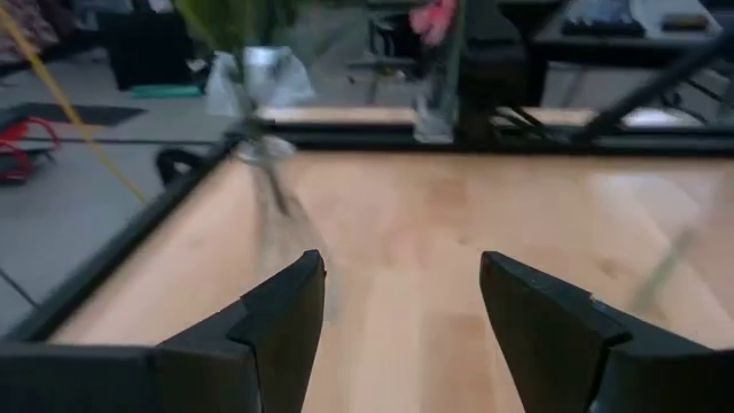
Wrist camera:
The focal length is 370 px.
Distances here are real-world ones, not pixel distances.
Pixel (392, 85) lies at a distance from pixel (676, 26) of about nine feet.
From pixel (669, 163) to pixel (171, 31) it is thirteen feet.
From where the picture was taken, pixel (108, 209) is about seven feet away.
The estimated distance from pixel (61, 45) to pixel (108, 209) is fifteen feet.
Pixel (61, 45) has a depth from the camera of sixteen feet.
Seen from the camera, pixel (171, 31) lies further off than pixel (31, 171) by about three feet.
